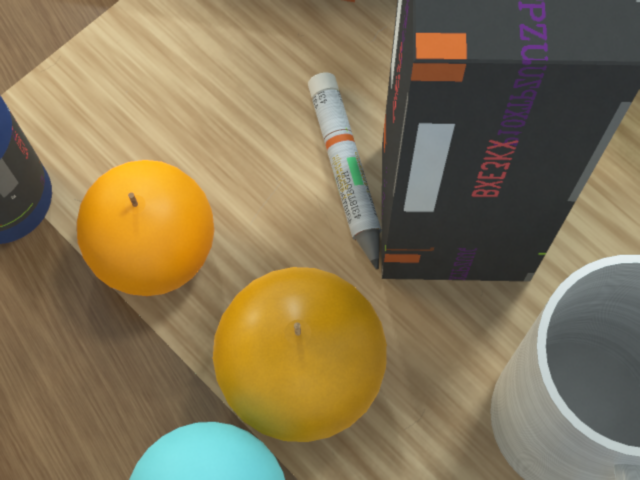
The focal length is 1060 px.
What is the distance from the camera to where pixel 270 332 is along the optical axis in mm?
424

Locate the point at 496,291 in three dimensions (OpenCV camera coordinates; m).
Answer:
(0.083, 0.024, 0.499)

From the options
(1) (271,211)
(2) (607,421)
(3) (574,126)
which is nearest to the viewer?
(3) (574,126)

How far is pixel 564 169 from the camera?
380 millimetres

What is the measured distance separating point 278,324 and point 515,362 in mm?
95

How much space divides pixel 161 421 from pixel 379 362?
109mm

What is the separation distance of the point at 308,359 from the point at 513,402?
0.273 ft

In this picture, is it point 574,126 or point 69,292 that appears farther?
point 69,292

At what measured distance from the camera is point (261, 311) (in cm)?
42.9

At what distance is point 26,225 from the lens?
50.4 cm

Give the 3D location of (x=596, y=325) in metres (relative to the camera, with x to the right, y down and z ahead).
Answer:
(0.119, 0.037, 0.458)

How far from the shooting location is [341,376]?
42.3 cm

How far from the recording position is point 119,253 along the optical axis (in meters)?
0.454

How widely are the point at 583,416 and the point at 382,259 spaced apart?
0.114m

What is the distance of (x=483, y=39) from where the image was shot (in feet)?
1.028

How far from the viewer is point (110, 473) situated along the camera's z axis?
1.548 feet

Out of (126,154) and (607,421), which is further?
(126,154)

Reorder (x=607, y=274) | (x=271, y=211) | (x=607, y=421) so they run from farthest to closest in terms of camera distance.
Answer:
(x=271, y=211)
(x=607, y=421)
(x=607, y=274)

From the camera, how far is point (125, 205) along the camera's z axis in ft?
1.492

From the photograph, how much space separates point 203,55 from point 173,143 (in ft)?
0.169

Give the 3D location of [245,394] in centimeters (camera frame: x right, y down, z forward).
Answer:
(-3.0, 6.2, 42.8)

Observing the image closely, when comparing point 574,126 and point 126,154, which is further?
point 126,154

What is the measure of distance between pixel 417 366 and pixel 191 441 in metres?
0.120
